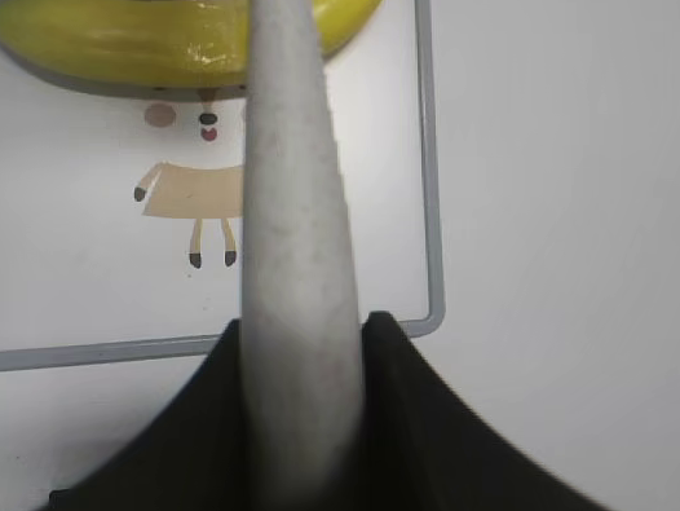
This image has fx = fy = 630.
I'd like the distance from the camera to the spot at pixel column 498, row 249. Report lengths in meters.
0.321
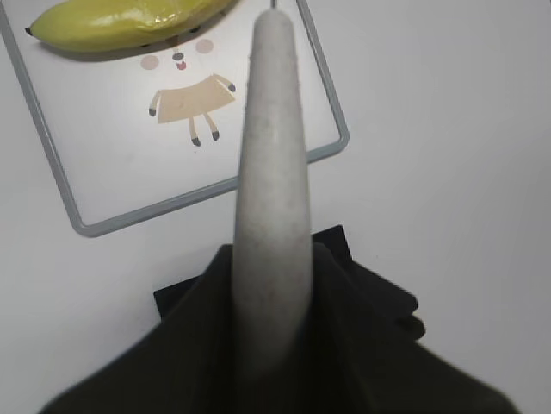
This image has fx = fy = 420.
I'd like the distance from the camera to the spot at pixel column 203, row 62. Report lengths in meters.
0.326
